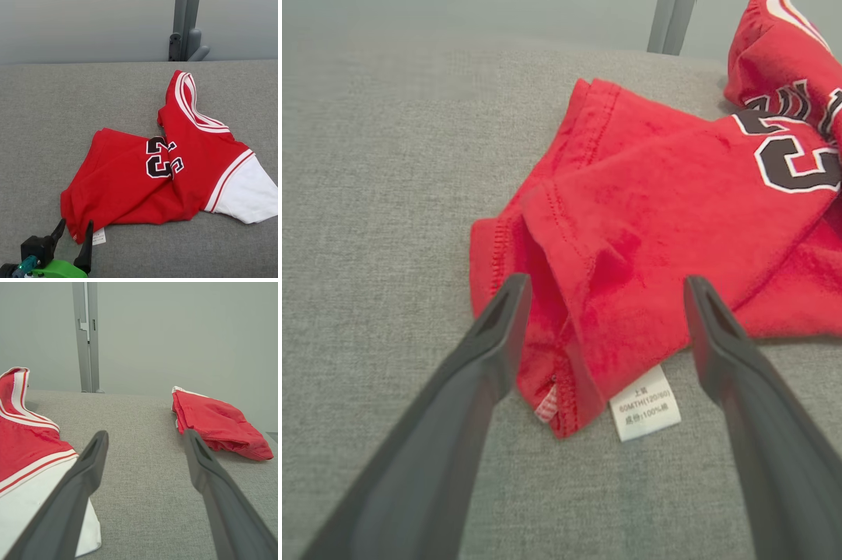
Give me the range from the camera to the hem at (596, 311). 15.3cm
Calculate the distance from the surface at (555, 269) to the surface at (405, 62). 24.9cm
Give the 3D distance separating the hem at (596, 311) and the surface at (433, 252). 8.0cm
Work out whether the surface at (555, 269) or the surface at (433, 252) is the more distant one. The surface at (433, 252)
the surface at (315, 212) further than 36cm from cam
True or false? False
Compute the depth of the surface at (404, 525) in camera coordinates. 5.6cm
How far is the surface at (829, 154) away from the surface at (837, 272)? 7.5cm
